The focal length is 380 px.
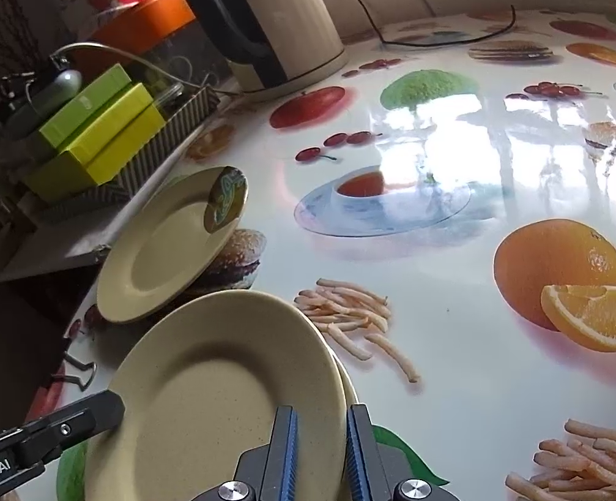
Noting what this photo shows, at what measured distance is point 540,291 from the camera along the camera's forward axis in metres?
0.14

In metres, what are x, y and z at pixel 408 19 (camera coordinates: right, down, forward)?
(0.160, -0.392, 0.528)

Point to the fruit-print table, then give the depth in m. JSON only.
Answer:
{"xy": [438, 160], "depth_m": 0.227}

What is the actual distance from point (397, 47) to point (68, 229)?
1.737 feet

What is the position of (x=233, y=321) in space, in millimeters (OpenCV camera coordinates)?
(-34, 32, 167)

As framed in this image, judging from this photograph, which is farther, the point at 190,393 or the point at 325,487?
the point at 190,393

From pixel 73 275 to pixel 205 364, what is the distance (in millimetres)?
820

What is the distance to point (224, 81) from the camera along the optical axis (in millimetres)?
636

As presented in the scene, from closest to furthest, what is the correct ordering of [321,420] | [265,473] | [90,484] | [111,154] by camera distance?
[265,473]
[321,420]
[90,484]
[111,154]

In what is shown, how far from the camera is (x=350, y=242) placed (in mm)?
207

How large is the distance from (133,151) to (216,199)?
27.0 cm

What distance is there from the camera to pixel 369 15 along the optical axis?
0.52 metres

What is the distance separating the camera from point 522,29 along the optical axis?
0.36 m

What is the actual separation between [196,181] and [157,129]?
25.3 centimetres

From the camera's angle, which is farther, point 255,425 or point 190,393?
point 190,393

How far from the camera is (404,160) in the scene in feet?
0.79

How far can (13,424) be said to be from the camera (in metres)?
0.69

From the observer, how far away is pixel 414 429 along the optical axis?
12.5 cm
